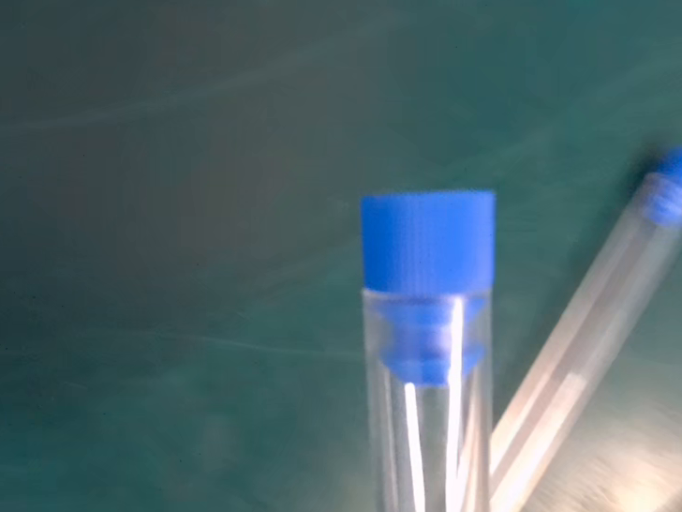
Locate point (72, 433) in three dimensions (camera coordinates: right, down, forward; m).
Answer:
(-0.070, 0.046, 0.178)

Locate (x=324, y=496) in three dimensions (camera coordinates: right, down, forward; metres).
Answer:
(-0.004, 0.066, 0.182)

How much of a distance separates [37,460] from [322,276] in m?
0.088

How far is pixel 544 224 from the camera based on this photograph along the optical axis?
18.6cm

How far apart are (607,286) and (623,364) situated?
2.4 centimetres

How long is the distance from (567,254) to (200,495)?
4.97 inches

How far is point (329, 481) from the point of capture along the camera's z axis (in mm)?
182

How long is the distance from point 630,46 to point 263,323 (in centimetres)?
13.5

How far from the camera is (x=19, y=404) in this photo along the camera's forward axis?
0.177 meters

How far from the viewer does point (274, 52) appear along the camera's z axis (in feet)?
0.598

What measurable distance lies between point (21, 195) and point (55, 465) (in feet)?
0.219

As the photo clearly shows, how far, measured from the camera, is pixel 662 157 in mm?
189

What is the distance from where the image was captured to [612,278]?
0.187 m

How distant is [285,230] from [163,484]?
0.074 metres

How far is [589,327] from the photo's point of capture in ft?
0.613

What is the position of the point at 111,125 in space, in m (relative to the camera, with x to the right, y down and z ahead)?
(-0.058, -0.031, 0.180)

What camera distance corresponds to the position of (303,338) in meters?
0.182

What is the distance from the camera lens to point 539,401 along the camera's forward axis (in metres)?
0.186
